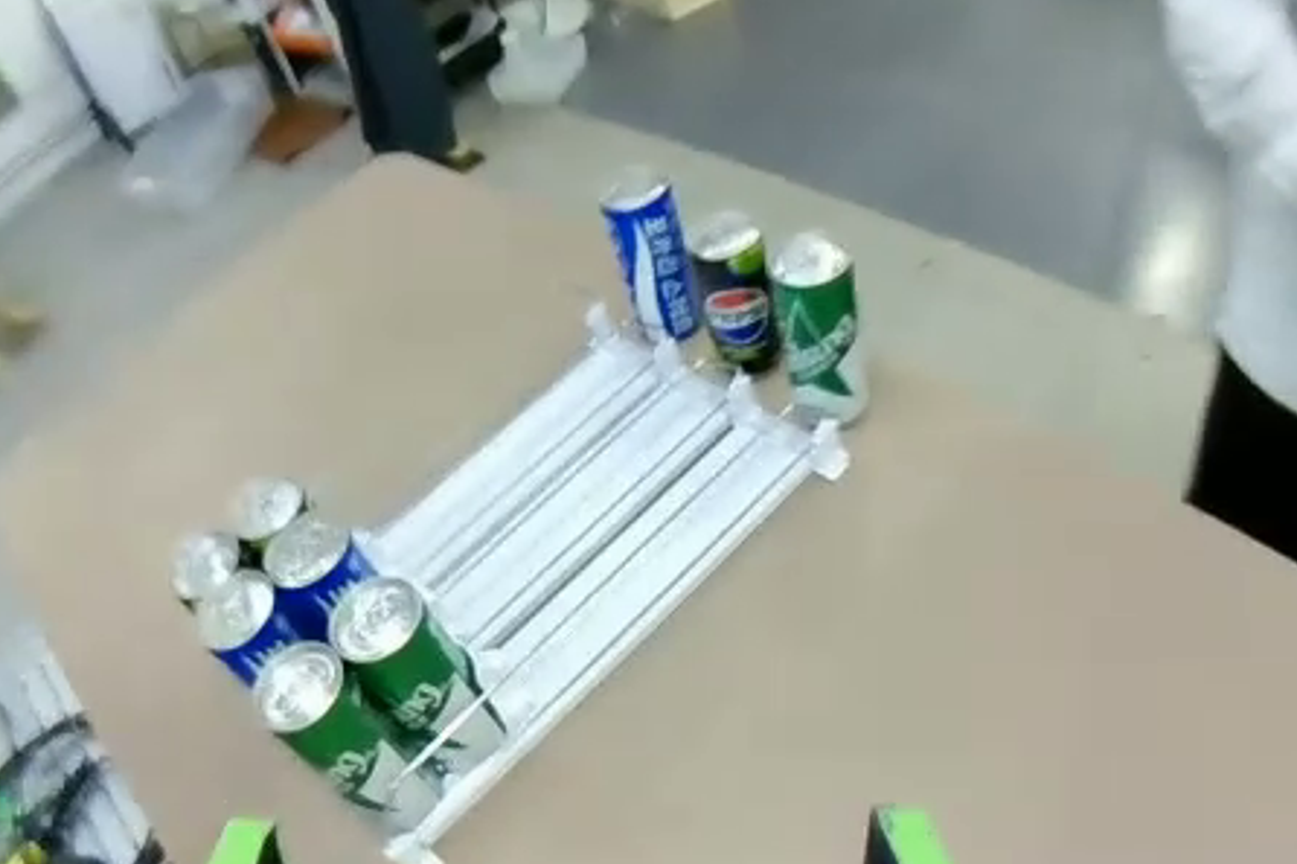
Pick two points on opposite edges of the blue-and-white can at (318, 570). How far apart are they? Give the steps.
Actual size ≈ 5.6 cm
Endpoints: (279, 605), (354, 540)
Size in the image = √((354 − 279)² + (605 − 540)²) = 99 px
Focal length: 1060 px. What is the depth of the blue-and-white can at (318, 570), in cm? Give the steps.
Depth = focal length × actual size / size in the image = 1060 × 5.6 / 99 = 60.0 cm
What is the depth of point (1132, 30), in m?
2.48
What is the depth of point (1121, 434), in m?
1.70
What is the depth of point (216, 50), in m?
3.59
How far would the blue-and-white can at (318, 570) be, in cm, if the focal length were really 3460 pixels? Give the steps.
Depth = focal length × actual size / size in the image = 3460 × 5.6 / 99 = 195.7 cm
